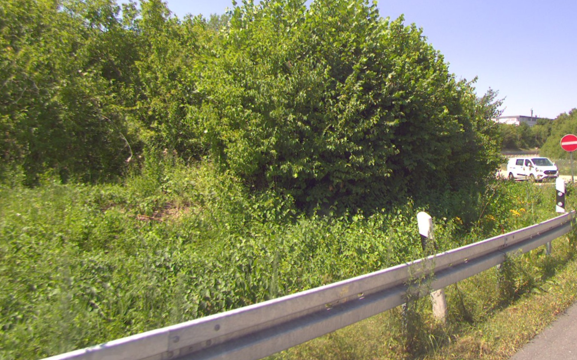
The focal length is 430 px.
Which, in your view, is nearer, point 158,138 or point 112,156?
point 112,156

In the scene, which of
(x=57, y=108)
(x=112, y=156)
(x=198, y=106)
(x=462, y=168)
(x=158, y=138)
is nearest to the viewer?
(x=198, y=106)

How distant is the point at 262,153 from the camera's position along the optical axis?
791 cm

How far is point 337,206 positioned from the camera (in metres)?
7.34

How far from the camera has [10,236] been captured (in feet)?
17.5

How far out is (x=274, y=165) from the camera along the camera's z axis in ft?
29.0

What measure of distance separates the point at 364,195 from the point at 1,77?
753 cm

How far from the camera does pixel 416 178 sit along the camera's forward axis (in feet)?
34.9

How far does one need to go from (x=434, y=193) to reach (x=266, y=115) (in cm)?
467

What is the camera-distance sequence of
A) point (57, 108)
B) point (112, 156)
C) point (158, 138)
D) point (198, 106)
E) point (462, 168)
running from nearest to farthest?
point (198, 106) < point (57, 108) < point (112, 156) < point (158, 138) < point (462, 168)

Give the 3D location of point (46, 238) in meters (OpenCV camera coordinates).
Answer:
(-2.94, 0.68, 5.44)

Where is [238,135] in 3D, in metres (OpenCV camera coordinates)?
(-0.88, -0.75, 7.54)

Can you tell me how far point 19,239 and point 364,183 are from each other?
5.63 metres

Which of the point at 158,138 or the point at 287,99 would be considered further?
the point at 158,138

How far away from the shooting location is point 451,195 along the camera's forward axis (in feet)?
36.3

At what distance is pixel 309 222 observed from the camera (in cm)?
675

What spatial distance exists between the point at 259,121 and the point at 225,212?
5.45 ft

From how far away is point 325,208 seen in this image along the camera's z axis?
7.69 m

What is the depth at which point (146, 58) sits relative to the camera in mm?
11694

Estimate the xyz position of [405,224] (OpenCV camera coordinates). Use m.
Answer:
(2.18, 0.81, 7.83)

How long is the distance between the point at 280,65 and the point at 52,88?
450 cm

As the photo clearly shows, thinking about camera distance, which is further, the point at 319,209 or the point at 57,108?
the point at 57,108

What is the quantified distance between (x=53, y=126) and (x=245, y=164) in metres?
3.95
